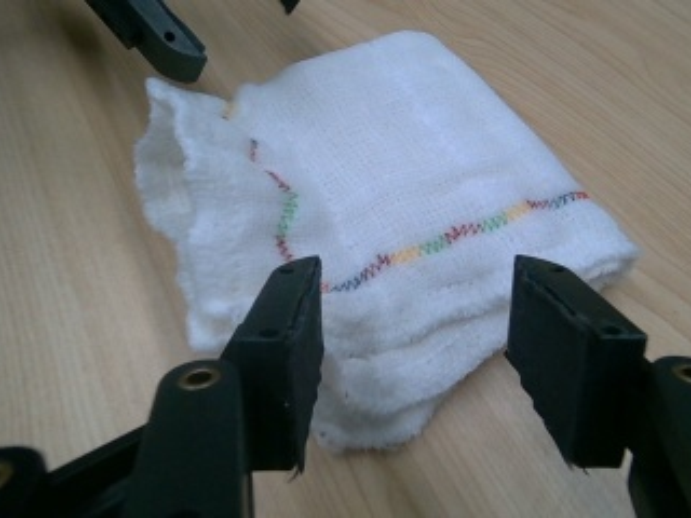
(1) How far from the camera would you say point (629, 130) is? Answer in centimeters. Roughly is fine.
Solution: Somewhere near 22 cm.
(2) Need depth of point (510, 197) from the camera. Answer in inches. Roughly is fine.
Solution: Close to 6 in.
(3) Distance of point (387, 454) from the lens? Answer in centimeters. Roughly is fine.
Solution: About 14 cm from the camera.
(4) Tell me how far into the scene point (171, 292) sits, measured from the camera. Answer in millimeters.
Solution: The depth is 173 mm.
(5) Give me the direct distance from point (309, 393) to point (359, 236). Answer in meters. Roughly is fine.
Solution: I'd say 0.08 m.
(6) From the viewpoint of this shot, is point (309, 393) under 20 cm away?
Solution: Yes
